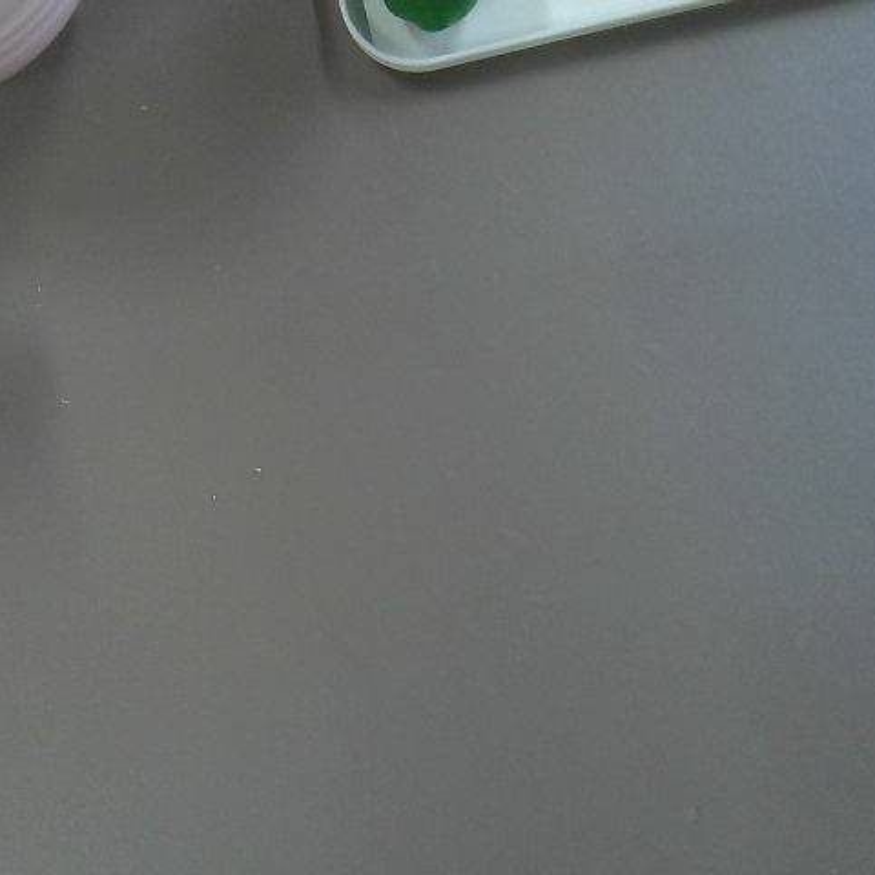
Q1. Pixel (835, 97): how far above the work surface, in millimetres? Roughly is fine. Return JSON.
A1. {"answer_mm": 0}

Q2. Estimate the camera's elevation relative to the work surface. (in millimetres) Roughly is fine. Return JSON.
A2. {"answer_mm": 366}

